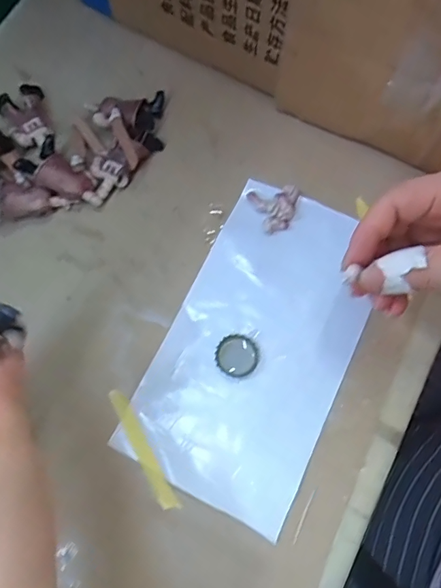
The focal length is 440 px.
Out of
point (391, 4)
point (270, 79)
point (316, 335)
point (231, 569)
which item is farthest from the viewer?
point (270, 79)

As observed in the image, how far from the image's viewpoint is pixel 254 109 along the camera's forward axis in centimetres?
35.7

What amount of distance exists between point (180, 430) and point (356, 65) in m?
0.262

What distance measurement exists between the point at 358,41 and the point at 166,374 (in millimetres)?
243

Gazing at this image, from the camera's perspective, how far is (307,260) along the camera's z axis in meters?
0.322

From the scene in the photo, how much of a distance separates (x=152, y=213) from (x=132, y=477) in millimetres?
187

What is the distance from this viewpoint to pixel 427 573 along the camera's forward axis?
1.114 feet

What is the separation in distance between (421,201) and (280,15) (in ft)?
0.528

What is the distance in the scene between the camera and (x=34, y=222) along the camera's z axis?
0.332m

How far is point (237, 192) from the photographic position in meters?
0.345

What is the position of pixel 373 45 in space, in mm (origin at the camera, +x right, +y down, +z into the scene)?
(93, -150, 267)

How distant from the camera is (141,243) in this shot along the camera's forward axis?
0.331m

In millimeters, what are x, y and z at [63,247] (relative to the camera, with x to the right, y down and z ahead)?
(-116, -35, 328)

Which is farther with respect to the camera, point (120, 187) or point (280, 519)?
point (120, 187)

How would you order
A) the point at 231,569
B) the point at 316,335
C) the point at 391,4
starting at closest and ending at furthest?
1. the point at 391,4
2. the point at 231,569
3. the point at 316,335

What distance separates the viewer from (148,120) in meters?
0.343

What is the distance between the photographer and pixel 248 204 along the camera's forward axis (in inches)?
13.05

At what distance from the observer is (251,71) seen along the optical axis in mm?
344

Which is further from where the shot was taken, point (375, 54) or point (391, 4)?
point (375, 54)

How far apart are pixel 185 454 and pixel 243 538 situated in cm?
6.0

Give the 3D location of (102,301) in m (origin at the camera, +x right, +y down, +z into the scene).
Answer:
(-0.084, 0.006, 0.317)

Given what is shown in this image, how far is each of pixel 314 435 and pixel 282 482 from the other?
0.036 meters
